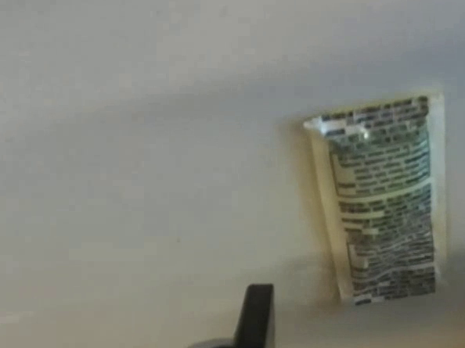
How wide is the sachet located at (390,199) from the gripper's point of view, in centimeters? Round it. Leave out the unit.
4

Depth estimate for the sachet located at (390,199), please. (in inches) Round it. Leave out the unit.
7

